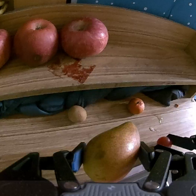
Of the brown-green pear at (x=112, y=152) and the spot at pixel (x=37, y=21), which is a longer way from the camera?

the spot at pixel (x=37, y=21)

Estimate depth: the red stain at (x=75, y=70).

about 0.19 meters

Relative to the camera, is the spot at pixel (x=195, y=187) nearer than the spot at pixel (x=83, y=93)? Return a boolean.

true

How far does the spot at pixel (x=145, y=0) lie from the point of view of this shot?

about 0.20 meters

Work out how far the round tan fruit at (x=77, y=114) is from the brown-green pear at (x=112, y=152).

about 0.11 meters

